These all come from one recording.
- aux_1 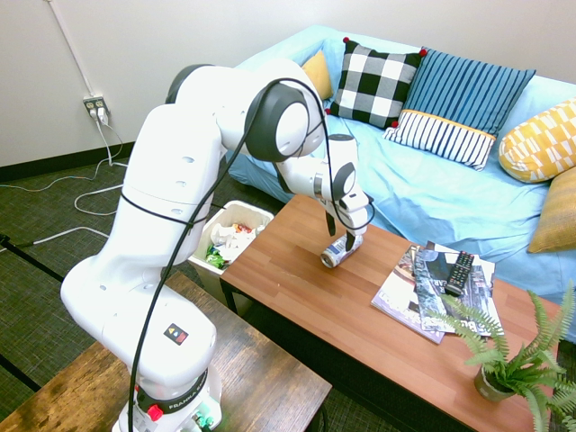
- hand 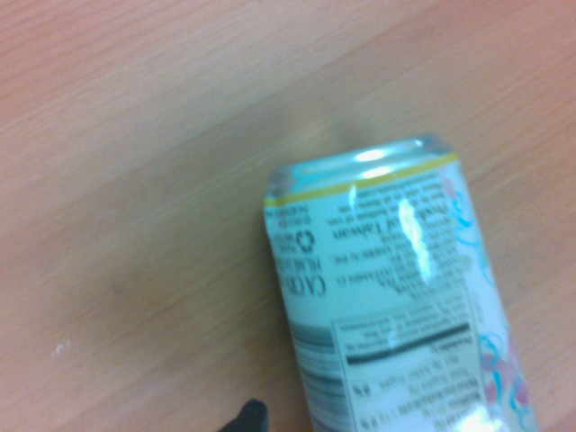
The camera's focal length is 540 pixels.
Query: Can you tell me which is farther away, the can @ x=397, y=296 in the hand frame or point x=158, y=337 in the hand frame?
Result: point x=158, y=337 in the hand frame
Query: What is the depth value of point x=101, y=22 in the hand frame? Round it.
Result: 15 cm
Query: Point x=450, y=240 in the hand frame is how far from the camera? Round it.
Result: 13 cm
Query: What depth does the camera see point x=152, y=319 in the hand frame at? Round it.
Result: 15 cm
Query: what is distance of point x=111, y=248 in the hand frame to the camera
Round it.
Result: 15 cm
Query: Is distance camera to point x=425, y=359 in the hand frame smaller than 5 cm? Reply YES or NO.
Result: NO
